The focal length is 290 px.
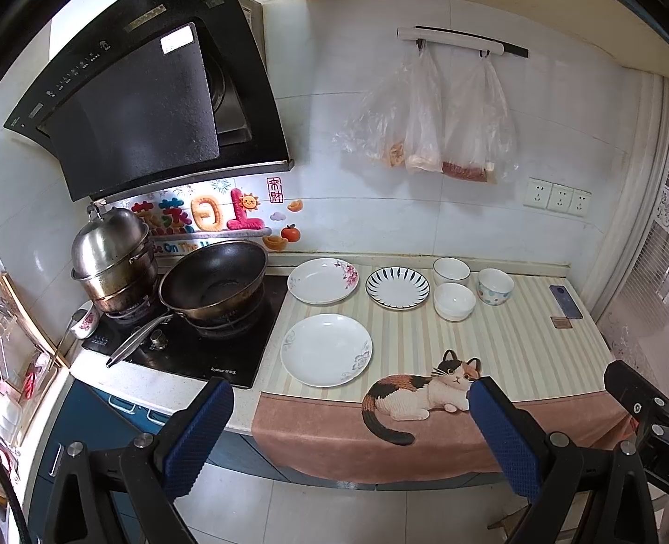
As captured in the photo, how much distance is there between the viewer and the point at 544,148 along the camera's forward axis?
57.8cm

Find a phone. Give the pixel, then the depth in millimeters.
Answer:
(565, 301), 701 millimeters

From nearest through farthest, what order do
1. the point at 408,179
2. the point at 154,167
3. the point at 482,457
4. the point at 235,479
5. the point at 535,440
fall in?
the point at 535,440 → the point at 482,457 → the point at 154,167 → the point at 408,179 → the point at 235,479

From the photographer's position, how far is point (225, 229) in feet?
2.92

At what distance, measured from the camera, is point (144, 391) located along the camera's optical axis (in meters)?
0.55

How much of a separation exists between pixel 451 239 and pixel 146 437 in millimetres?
869

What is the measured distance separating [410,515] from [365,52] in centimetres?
155.0

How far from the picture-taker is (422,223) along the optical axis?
79.7cm

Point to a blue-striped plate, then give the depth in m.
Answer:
[398, 287], 0.808 m

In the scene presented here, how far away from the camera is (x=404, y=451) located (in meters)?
0.46

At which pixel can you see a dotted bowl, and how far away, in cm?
[495, 286], 74.3 cm

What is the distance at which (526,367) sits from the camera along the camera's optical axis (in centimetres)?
54.6

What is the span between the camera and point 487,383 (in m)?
0.10

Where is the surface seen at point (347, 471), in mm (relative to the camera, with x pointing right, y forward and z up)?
(24, 526, -441)

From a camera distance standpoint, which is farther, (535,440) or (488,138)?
(488,138)

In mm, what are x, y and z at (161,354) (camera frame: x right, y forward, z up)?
(-468, 644, -210)

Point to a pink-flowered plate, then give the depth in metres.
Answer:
(323, 280), 0.855 metres

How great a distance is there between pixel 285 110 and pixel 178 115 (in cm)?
28.1

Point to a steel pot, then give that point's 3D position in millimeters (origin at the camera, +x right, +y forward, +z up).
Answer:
[113,257], at (-613, 621, 54)

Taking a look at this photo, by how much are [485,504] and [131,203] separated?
1877 millimetres

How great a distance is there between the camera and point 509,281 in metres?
0.72

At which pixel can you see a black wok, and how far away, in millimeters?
(214,280), 774 millimeters

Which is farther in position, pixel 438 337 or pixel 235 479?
pixel 235 479
